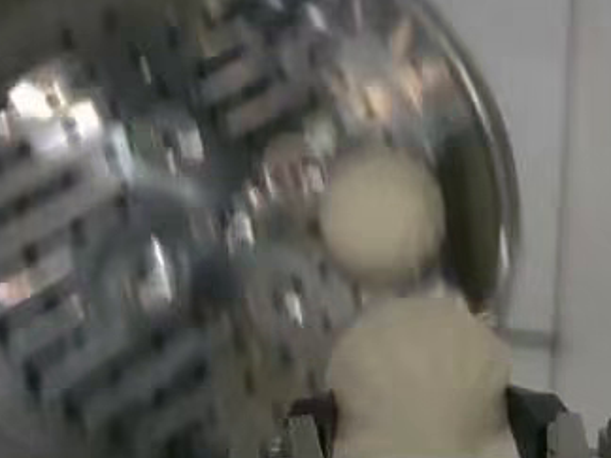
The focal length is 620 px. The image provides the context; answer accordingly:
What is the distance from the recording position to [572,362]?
1.831 feet

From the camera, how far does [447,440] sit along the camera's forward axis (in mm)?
217

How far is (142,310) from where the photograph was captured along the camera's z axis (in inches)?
13.33

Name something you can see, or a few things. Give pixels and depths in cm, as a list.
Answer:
- steamer (148, 208): 35.2 cm

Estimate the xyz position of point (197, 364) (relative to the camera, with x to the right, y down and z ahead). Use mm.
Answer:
(-57, 73, 340)

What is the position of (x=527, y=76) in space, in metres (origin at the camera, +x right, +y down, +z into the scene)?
(0.229, -0.158, 0.625)

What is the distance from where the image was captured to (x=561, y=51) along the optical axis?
646 millimetres

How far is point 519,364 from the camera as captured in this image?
0.55m

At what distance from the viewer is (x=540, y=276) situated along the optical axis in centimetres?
57.9

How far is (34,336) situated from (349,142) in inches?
7.92

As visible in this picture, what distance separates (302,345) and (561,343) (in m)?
0.33

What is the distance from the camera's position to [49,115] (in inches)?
13.70

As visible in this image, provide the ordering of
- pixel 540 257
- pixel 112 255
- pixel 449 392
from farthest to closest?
pixel 540 257 > pixel 112 255 > pixel 449 392

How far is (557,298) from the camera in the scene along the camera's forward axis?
57.9 cm

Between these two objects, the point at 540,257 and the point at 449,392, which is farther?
the point at 540,257

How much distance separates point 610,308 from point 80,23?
0.48m

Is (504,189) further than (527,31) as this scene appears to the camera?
No

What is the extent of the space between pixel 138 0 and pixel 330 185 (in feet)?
0.48
